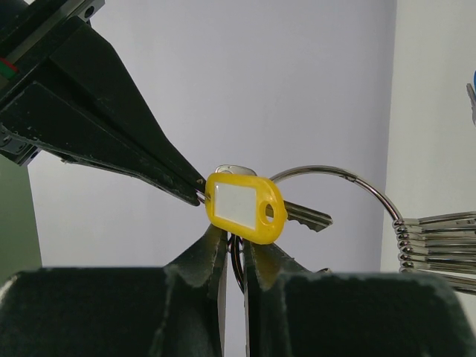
Is the yellow tag located at <239, 200> inside 2.4 centimeters of the manipulator's finger tips?
a. No b. Yes
a.
